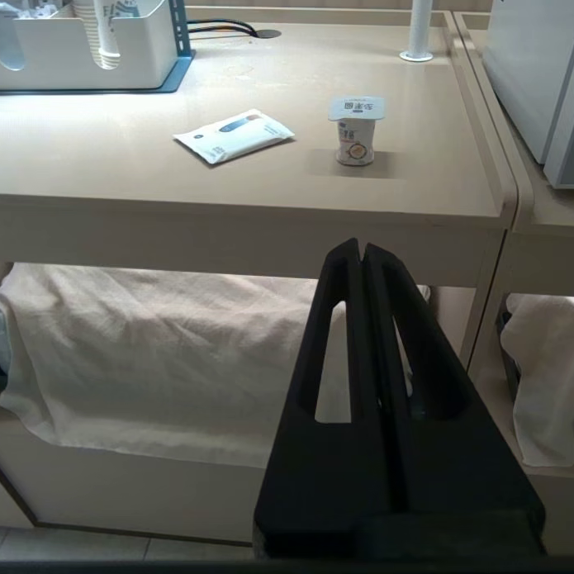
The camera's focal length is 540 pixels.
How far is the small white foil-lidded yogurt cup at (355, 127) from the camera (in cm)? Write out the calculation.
Real span: about 7.9 cm
Opposite edges: (353, 165), (357, 96)
Span in pixels = sqrt((357 - 353)^2 + (165 - 96)^2) = 69 px
Depth = focal length * real span / span in pixels = 540 * 7.9 / 69 = 61.8 cm
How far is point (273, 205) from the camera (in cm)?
57.0
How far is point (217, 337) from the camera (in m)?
0.88
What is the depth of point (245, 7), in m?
1.09
